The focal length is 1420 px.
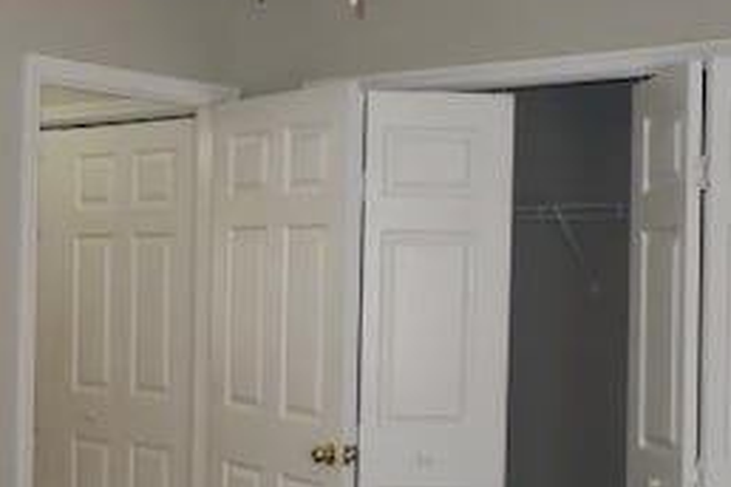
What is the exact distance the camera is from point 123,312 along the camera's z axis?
5.27m

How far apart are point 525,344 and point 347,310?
1347 mm

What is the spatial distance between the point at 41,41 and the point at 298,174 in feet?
2.93

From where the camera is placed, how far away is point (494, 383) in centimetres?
441

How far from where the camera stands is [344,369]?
170 inches

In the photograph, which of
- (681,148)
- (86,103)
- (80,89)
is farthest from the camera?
(86,103)

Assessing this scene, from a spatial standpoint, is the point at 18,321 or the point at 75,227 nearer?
the point at 18,321

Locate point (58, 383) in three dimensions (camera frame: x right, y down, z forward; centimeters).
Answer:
(-121, 55, 551)

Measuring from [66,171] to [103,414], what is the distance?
0.96 metres

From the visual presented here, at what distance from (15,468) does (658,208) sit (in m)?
2.04

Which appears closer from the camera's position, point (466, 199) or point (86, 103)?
point (466, 199)

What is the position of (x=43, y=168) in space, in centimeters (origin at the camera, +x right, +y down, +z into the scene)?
(-128, -30, 558)

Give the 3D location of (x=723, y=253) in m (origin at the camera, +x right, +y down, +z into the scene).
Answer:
(0.92, 0.03, 3.72)

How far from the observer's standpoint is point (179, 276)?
5.06 meters

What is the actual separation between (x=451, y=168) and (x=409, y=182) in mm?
137

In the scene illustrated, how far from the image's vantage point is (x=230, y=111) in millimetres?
4755

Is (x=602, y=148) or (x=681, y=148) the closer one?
(x=681, y=148)

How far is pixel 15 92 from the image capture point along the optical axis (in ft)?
13.9

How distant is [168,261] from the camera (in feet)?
16.8

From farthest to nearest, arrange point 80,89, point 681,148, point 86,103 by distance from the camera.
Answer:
point 86,103 → point 80,89 → point 681,148

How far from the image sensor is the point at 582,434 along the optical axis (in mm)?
5316

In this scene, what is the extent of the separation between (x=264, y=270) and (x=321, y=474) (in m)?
0.69

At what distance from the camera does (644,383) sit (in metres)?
4.03
